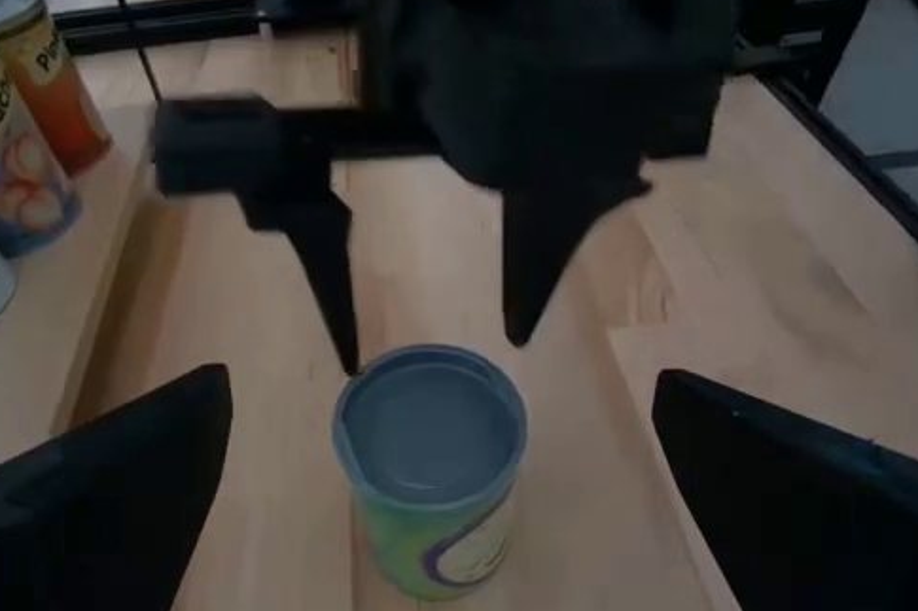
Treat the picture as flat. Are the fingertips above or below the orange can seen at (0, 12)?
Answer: below
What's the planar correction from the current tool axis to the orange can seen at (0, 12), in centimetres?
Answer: left 22.7 centimetres, up 8.7 centimetres
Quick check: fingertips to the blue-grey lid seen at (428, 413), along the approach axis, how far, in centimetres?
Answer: about 9.8 centimetres
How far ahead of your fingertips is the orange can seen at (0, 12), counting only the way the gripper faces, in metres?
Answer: about 0.261 metres
